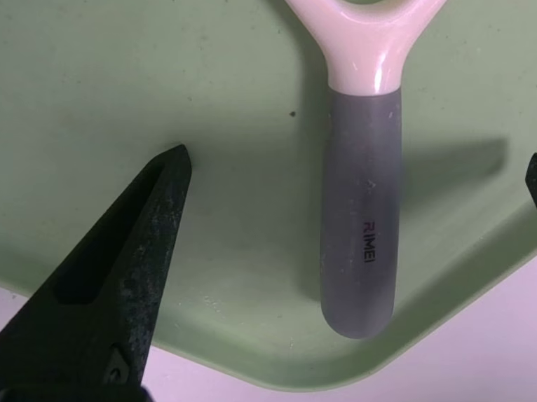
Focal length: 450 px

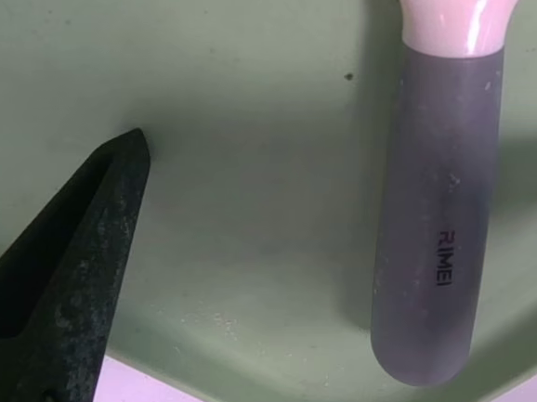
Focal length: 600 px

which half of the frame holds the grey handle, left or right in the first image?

Right.

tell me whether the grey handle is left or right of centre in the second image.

Right.

